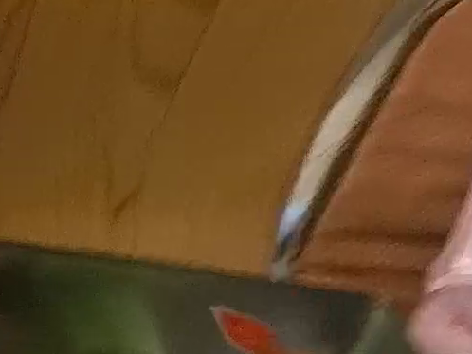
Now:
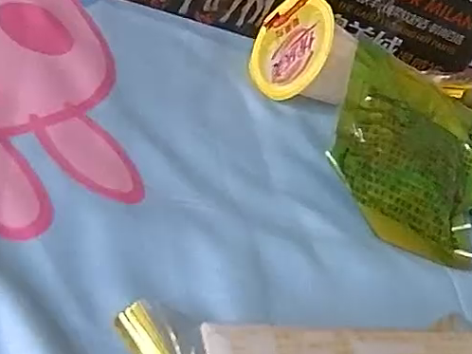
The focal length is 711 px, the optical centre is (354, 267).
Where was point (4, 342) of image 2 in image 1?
out of view
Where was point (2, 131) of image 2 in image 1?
out of view
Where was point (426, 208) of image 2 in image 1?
out of view
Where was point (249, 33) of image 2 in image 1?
out of view
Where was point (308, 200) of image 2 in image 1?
out of view
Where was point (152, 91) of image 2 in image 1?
out of view
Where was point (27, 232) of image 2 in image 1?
out of view
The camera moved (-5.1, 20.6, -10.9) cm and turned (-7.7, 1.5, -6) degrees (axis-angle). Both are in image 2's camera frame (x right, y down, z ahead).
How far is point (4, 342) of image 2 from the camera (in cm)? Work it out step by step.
Match in image 1: out of view, so can't triangulate
Estimated depth ≈ 14.6 cm
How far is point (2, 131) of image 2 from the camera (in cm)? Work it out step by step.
Match in image 1: out of view, so can't triangulate
Estimated depth ≈ 18.8 cm
